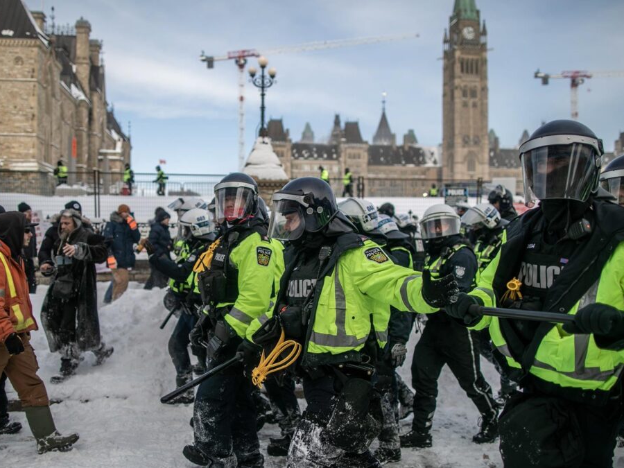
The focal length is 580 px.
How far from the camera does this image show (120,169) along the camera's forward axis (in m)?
59.8

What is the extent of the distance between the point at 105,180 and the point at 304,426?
2578 centimetres

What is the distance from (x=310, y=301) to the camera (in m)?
3.71

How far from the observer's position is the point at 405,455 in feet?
17.7

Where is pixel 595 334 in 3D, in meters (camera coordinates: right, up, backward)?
(1.10, -0.39, -2.29)

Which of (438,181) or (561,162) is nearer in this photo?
(561,162)

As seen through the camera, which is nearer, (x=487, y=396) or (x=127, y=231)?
(x=487, y=396)

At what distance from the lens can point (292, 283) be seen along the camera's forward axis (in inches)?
154

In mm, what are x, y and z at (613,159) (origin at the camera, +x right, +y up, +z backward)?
(2516, 620, -4957)

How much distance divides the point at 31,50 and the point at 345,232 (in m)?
36.9

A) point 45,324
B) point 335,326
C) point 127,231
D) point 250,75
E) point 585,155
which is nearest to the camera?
point 585,155

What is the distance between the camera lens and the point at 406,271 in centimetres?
341

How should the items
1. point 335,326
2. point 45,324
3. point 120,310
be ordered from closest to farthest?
point 335,326 < point 45,324 < point 120,310

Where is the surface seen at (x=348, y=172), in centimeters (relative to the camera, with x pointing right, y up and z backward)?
(167, 283, -2689)

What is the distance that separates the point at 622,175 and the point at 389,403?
277cm

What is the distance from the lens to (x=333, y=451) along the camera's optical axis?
3.41m

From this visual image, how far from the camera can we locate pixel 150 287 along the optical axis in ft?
37.7

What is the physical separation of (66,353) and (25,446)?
2.16m

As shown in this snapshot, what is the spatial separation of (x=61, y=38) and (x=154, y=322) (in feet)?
187

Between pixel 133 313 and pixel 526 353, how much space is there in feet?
23.0

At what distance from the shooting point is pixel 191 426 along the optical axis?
580cm

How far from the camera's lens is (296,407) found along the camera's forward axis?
218 inches

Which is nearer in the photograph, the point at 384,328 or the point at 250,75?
the point at 384,328
